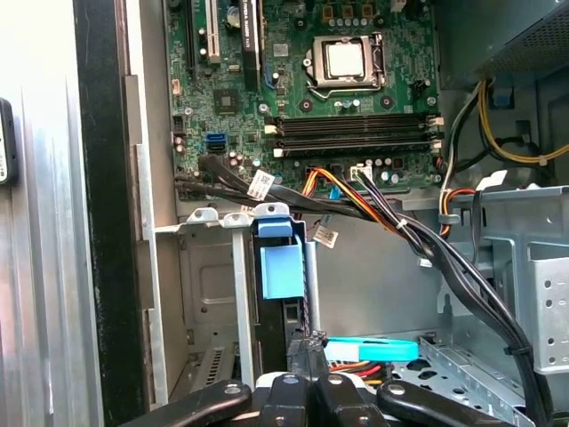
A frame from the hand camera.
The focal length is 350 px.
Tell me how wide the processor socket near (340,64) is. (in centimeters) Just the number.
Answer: 4.9
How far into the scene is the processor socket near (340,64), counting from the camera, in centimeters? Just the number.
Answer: 31.5
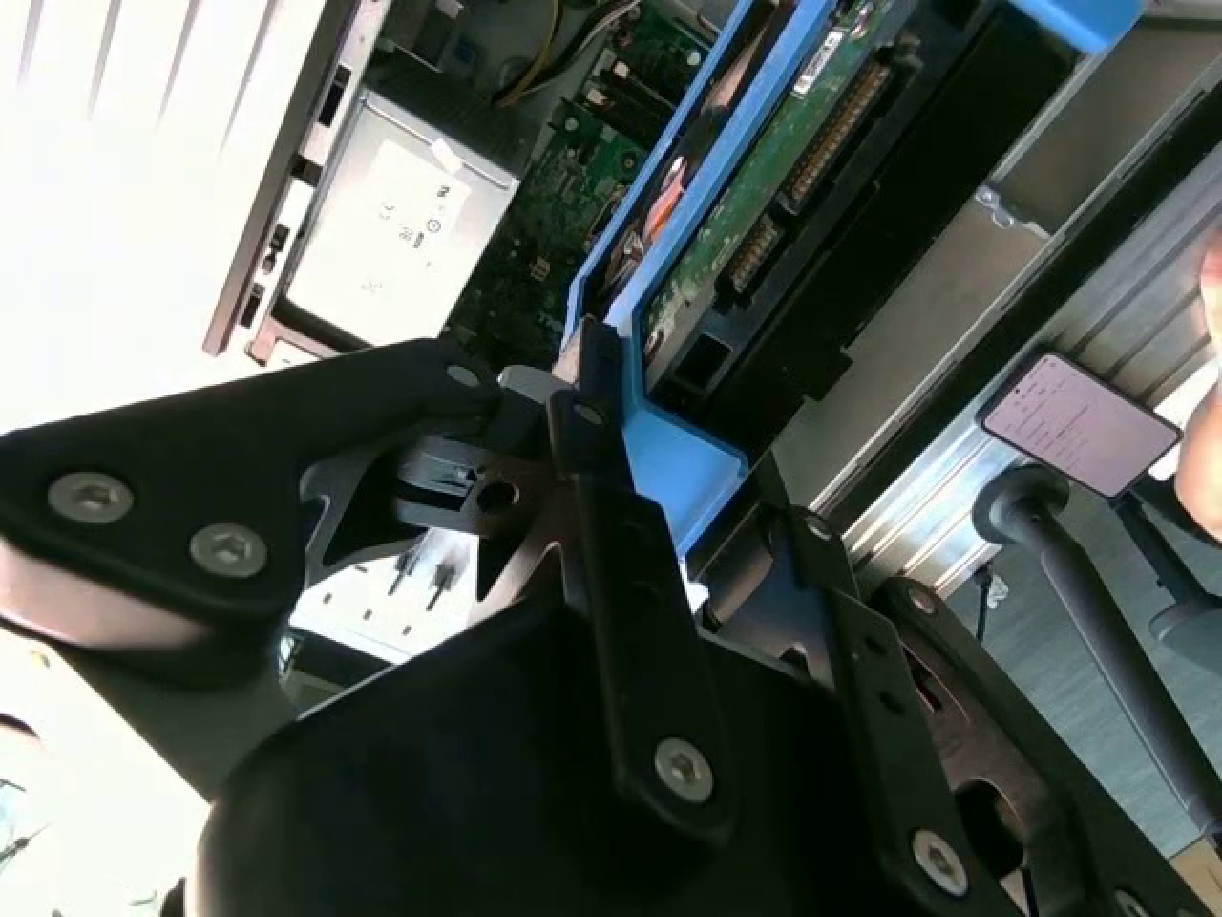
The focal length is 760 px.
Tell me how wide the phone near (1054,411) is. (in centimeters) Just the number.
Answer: 7.8
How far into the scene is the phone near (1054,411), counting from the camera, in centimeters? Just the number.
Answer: 58.8
